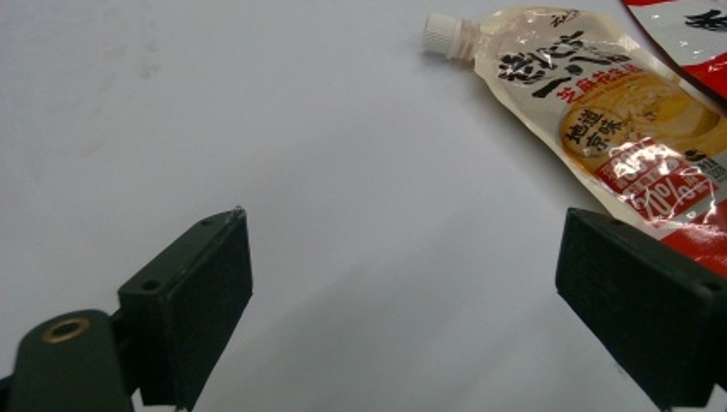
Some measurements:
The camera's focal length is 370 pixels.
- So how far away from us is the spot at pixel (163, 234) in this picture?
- 154 mm
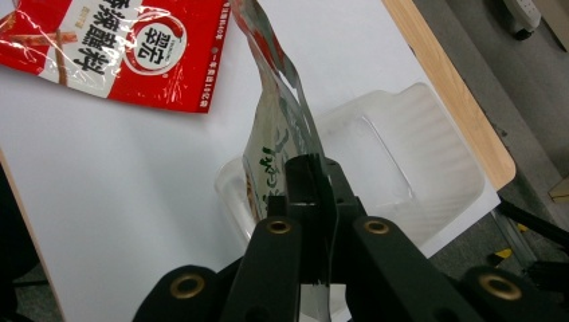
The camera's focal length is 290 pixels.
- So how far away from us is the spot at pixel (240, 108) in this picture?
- 329 mm
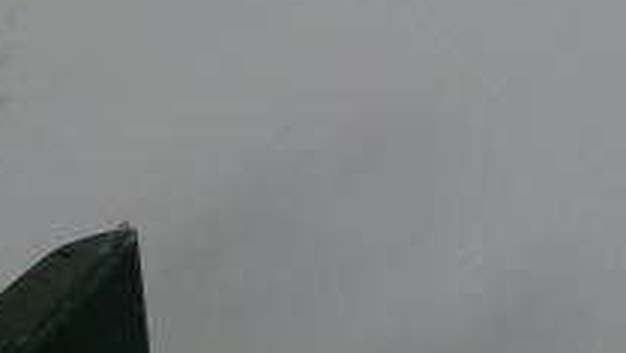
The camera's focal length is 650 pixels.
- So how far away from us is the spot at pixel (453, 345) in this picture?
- 142 mm
